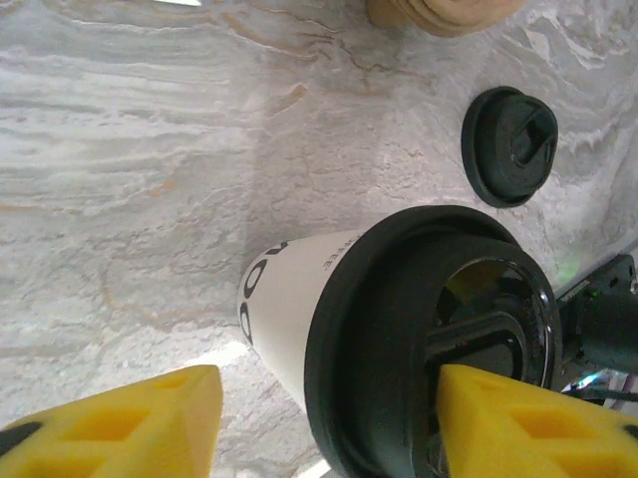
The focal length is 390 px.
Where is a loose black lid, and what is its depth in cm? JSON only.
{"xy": [511, 144], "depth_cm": 27.3}
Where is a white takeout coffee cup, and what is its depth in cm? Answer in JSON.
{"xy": [284, 310], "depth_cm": 13.1}
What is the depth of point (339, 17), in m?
0.221
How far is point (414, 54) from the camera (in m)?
0.249
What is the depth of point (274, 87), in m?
0.202
